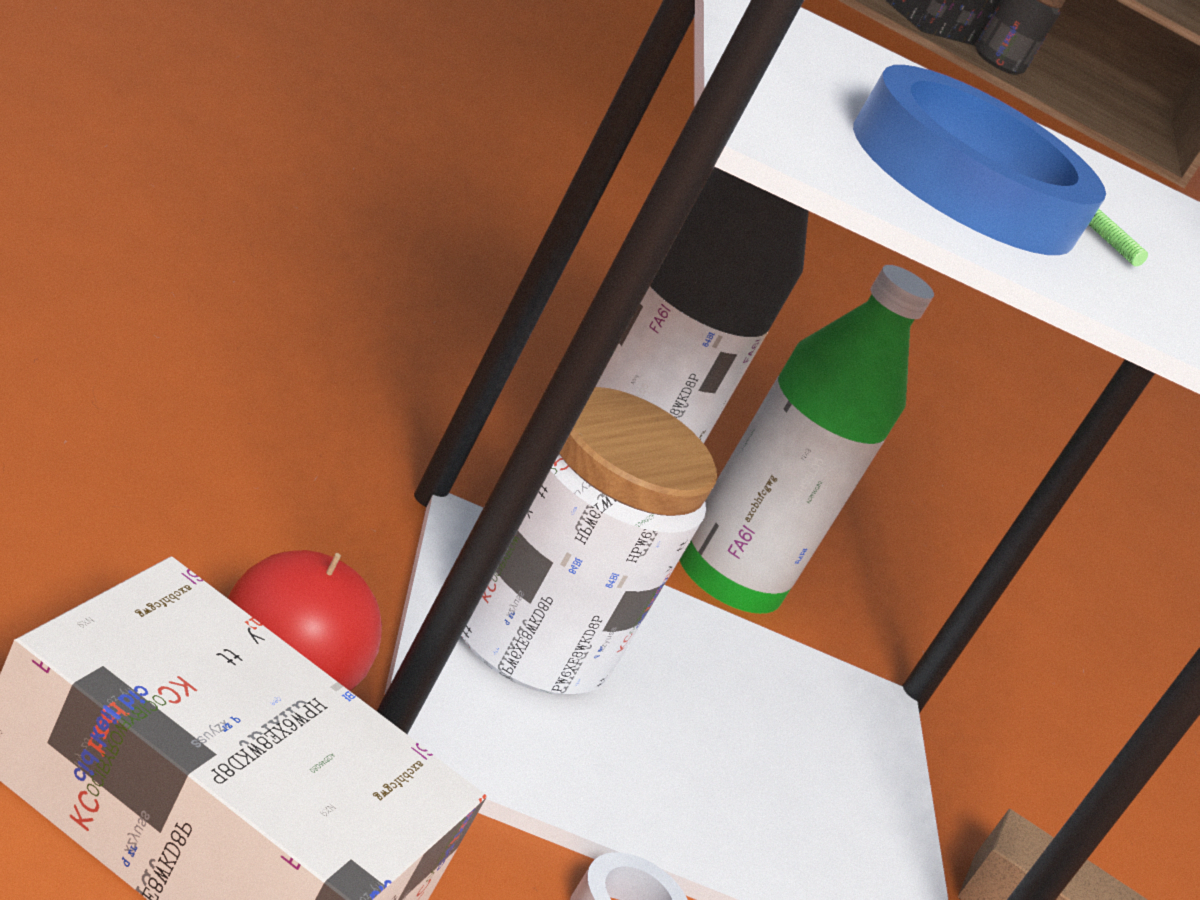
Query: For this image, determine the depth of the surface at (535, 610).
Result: about 93.4 cm
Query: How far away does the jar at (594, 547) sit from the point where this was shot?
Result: about 91.4 cm
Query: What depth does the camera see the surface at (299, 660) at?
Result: about 81.4 cm
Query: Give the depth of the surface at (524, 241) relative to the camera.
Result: about 139.6 cm
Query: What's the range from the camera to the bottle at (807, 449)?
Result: about 107.4 cm
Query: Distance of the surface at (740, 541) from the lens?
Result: about 110.5 cm
